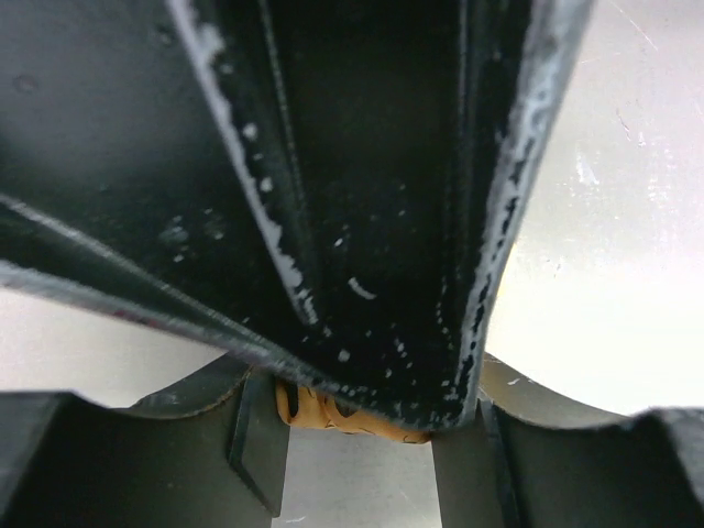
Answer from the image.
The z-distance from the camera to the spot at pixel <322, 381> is 6 cm.
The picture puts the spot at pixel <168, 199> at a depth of 5 cm.
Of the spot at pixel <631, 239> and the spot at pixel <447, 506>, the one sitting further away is the spot at pixel <631, 239>.
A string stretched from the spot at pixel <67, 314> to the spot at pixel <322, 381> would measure 14 cm.
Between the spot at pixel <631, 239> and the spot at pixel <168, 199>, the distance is 16 cm.
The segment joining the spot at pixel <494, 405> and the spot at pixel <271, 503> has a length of 6 cm.
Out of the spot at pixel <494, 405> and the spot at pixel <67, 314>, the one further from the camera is the spot at pixel <67, 314>.
